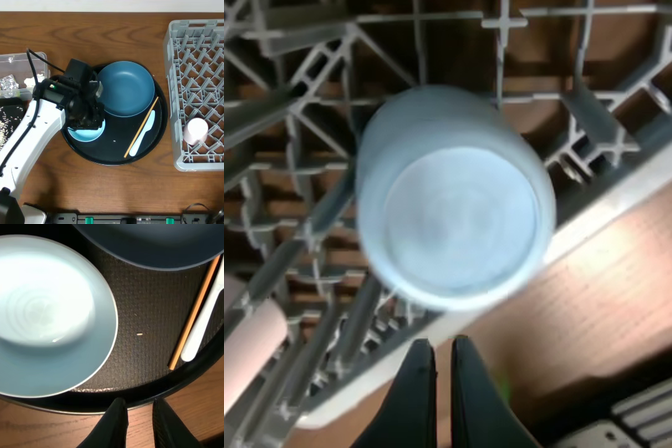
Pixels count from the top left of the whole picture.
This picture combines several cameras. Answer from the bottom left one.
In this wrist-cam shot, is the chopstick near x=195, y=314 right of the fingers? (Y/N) Y
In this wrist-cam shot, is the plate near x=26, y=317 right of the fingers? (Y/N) N
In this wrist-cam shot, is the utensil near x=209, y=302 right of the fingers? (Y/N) Y
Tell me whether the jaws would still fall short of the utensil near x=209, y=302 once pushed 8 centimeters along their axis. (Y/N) Y
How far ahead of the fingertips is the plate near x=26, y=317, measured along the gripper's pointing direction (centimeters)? 9.9
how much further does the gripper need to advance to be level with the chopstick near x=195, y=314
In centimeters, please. 15.4
